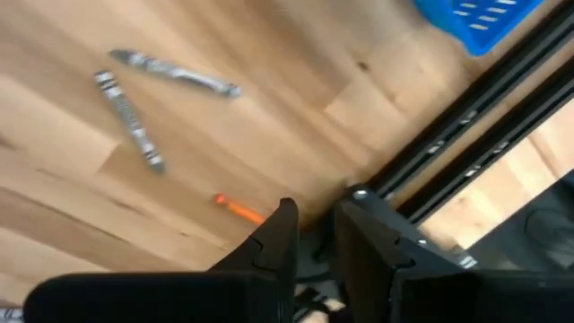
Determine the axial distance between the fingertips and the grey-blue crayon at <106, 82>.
12.0 cm

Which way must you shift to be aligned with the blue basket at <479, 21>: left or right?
right

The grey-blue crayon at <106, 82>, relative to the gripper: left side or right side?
left

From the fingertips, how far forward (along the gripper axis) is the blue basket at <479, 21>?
12.6 cm

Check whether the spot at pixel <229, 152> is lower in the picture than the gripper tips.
no

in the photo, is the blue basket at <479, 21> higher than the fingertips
yes

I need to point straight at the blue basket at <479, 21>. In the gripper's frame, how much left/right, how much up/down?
right by 11.9 cm and up by 7.7 cm

